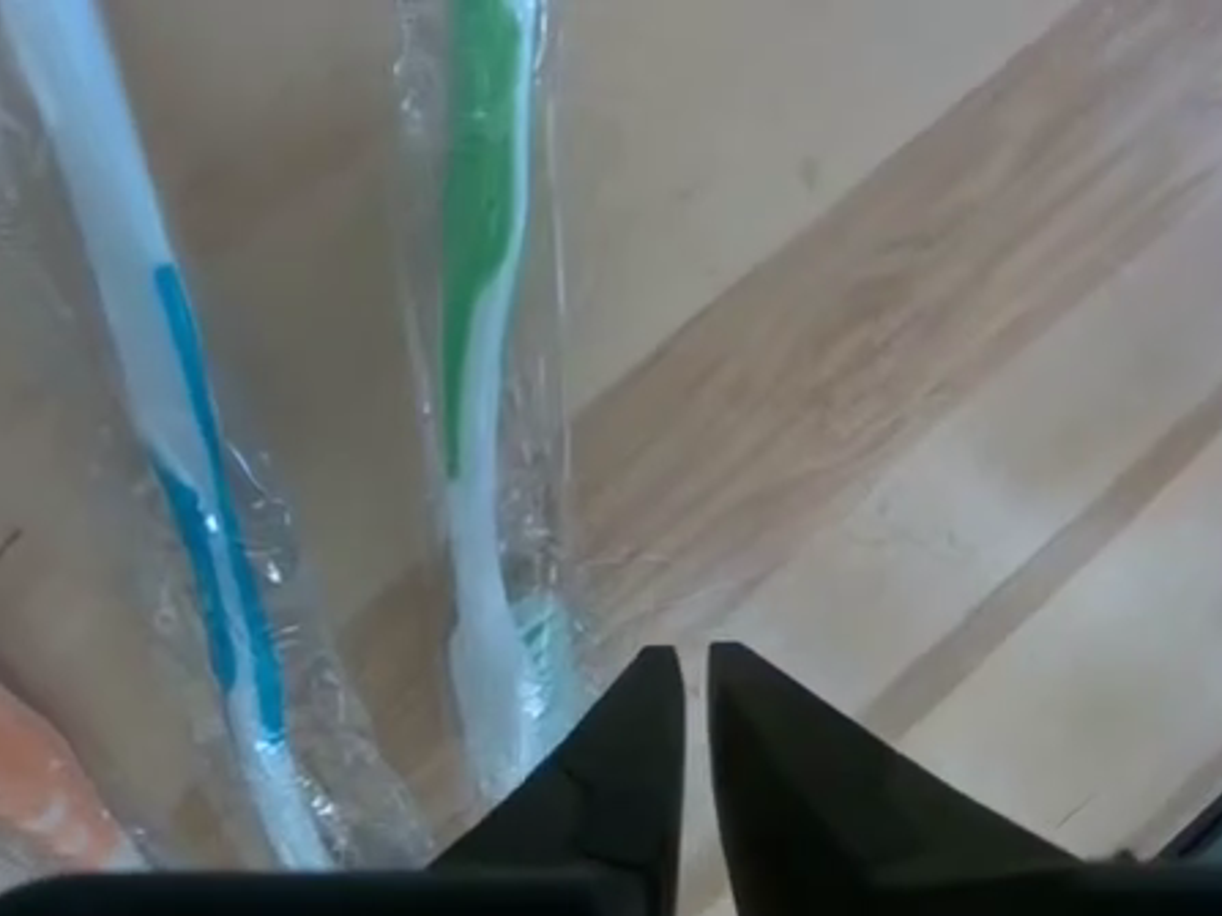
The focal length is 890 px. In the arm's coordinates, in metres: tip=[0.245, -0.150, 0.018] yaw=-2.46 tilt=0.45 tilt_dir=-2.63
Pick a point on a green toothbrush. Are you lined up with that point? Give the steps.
Green toothbrush: at (477, 411)
Where the gripper would land: (602, 555)
Gap right in the image ≈ -0.018 m
Gap up in the image ≈ 0.026 m
Image right, in the arm's axes = (cos(yaw), sin(yaw)) = (cos(-2.46), sin(-2.46)) = (-0.777, -0.630)
Image up, in the arm's axes = (-sin(yaw), cos(yaw)) = (0.630, -0.777)
Move = gap right × image right + gap up × image up = -0.018 × (-0.777, -0.630) + 0.026 × (0.630, -0.777) = (0.030, -0.009) m
Target = tip + move = (0.245, -0.150) + (0.030, -0.009) = (0.275, -0.159) m
Distance to move = √(0.030² + (-0.009)²) = 0.031 m
Lined up (within 0.02 m)? 0.031 ≥ 0.02, so no
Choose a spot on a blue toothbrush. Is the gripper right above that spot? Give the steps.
Blue toothbrush: at (162, 438)
Where the gripper would land: (602, 555)
Gap right in the image ≈ -0.055 m
Gap up in the image ≈ 0.028 m
Image right, in the arm's axes = (cos(yaw), sin(yaw)) = (cos(-2.46), sin(-2.46)) = (-0.777, -0.630)
Image up, in the arm's axes = (-sin(yaw), cos(yaw)) = (0.630, -0.777)
Move = gap right × image right + gap up × image up = -0.055 × (-0.777, -0.630) + 0.028 × (0.630, -0.777) = (0.060, 0.013) m
Target = tip + move = (0.245, -0.150) + (0.060, 0.013) = (0.305, -0.137) m
Distance to move = √(0.060² + 0.013²) = 0.061 m
Lined up (within 0.02 m)? 0.061 ≥ 0.02, so no
